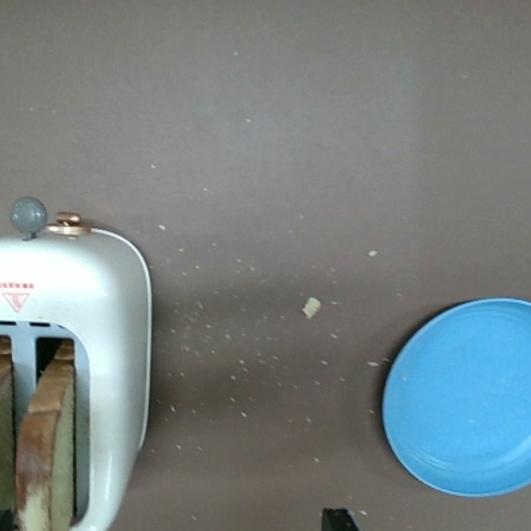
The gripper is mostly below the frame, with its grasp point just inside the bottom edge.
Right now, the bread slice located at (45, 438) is 13.8 cm from the gripper tips.
